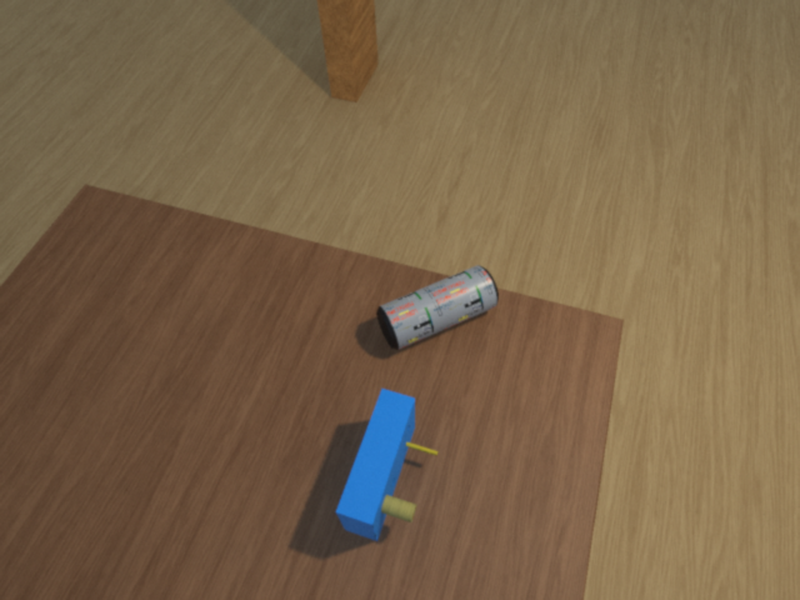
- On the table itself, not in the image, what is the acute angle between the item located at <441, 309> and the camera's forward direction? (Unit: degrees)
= 67
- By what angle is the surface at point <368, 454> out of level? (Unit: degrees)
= 0
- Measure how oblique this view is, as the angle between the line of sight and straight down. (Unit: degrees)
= 33
